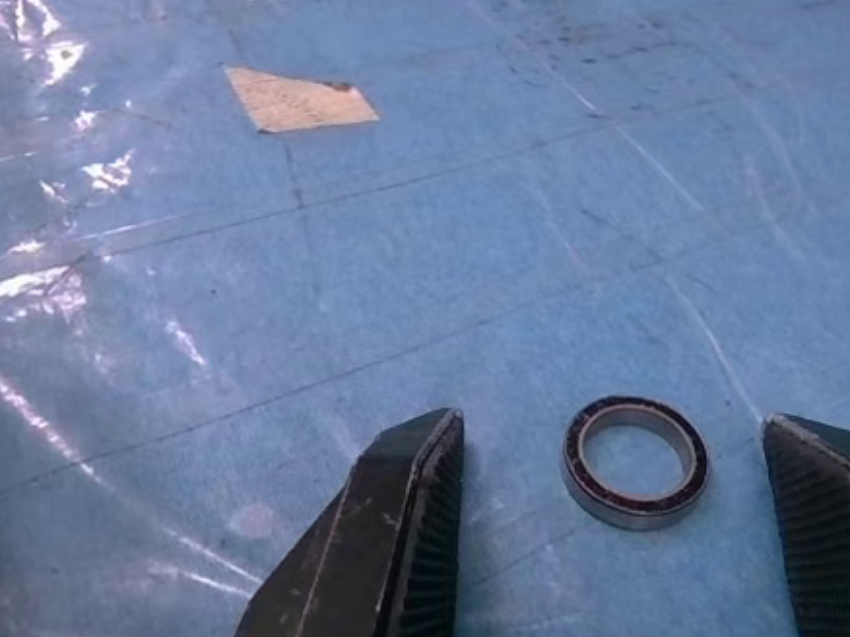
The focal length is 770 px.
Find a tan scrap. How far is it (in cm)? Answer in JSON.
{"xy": [299, 100], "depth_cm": 16.1}
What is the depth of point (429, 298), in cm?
12.5
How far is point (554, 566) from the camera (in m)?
0.095
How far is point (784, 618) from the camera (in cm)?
9.4
